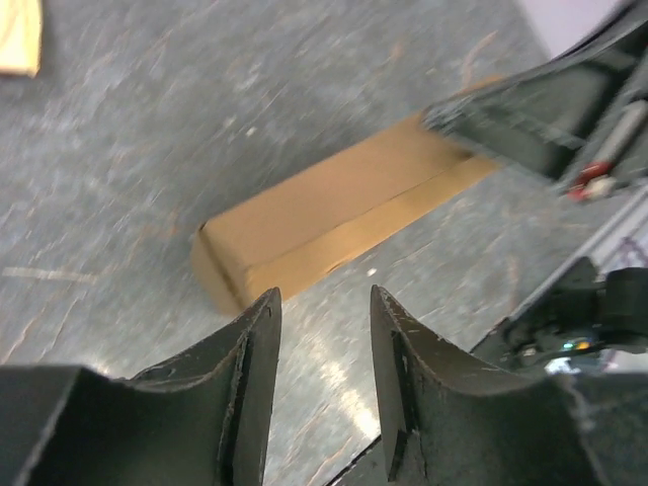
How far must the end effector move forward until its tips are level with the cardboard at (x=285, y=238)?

Around 5.2 cm to go.

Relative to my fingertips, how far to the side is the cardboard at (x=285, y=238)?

About 2.1 cm to the left.

